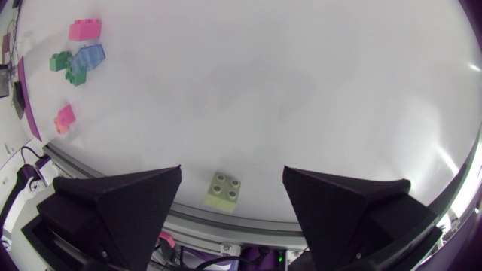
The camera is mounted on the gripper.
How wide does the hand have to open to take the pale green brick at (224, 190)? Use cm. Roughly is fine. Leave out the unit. 3
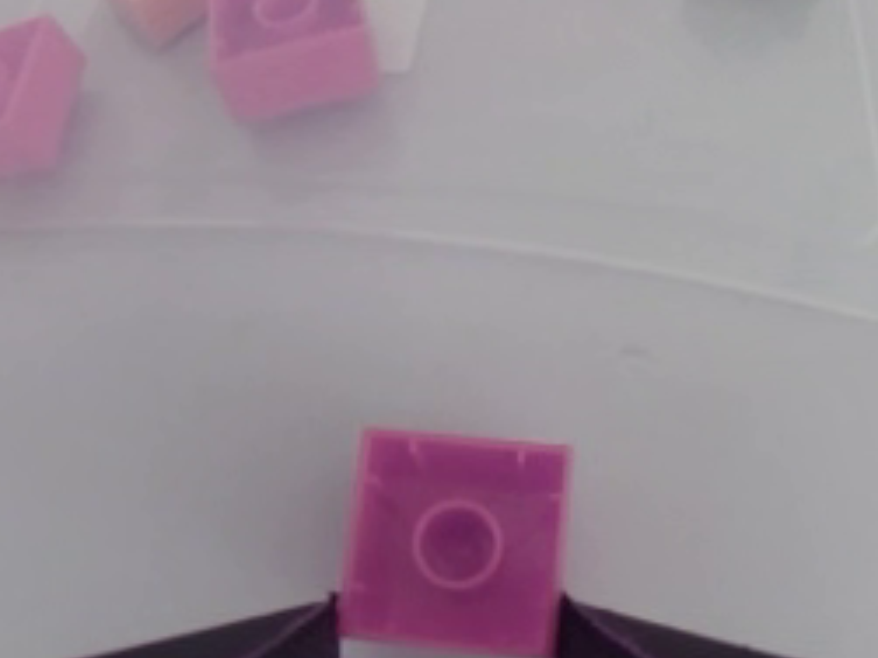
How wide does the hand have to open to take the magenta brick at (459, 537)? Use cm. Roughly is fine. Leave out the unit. 3
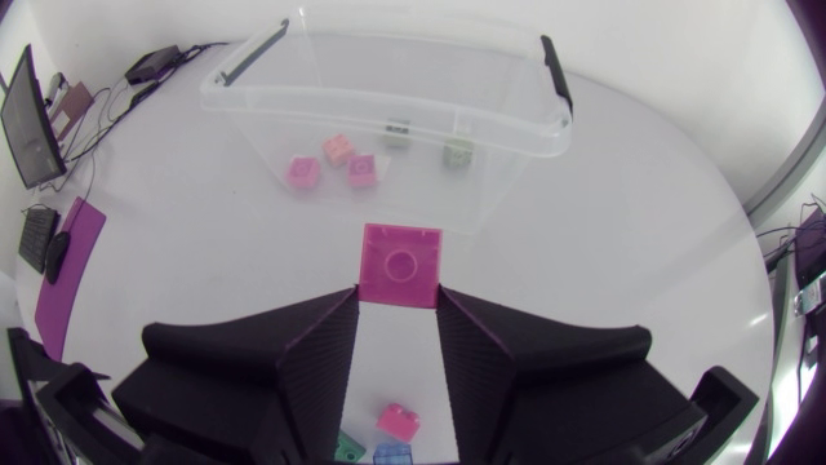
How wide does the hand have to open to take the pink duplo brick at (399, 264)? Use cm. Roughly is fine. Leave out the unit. 3
